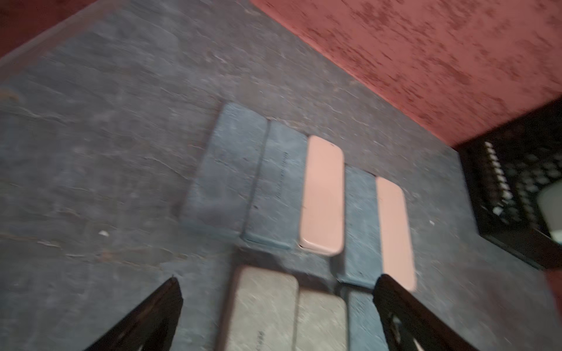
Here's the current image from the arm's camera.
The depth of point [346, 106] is 44.3 cm.
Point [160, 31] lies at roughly 30.5 cm from the camera.
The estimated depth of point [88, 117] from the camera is 22.0 cm.
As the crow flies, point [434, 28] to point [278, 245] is 52.5 cm.
